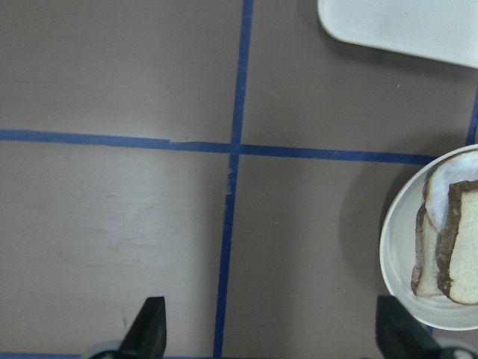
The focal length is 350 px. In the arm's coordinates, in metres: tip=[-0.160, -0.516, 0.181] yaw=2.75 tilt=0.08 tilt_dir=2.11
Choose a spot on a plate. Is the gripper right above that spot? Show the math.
Plate: pixel (437, 312)
Where the gripper would land: (242, 206)
Offset right in the image ~ 0.209 m
Offset up in the image ~ -0.123 m
Image right, in the arm's axes = (cos(yaw), sin(yaw)) = (cos(2.75), sin(2.75)) = (-0.924, 0.382)
Image up, in the arm's axes = (-sin(yaw), cos(yaw)) = (-0.382, -0.924)
Move = offset right * image right + offset up * image up = 0.209 * (-0.924, 0.382) + (-0.123) * (-0.382, -0.924) = (-0.146, 0.193) m
Goal = tip + move = (-0.160, -0.516) + (-0.146, 0.193) = (-0.306, -0.323) m
Length of the move = sqrt((-0.146)**2 + 0.193**2) = 0.242 m
Lined up (within 0.02 m)? 0.242 >= 0.02, so no
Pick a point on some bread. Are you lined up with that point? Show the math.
Bread: pixel (457, 261)
Where the gripper would land: (242, 206)
Offset right in the image ~ 0.206 m
Offset up in the image ~ -0.053 m
Image right, in the arm's axes = (cos(yaw), sin(yaw)) = (cos(2.75), sin(2.75)) = (-0.924, 0.382)
Image up, in the arm's axes = (-sin(yaw), cos(yaw)) = (-0.382, -0.924)
Move = offset right * image right + offset up * image up = 0.206 * (-0.924, 0.382) + (-0.053) * (-0.382, -0.924) = (-0.170, 0.128) m
Goal = tip + move = (-0.160, -0.516) + (-0.170, 0.128) = (-0.330, -0.388) m
Length of the move = sqrt((-0.170)**2 + 0.128**2) = 0.213 m
Lined up (within 0.02 m)? 0.213 >= 0.02, so no
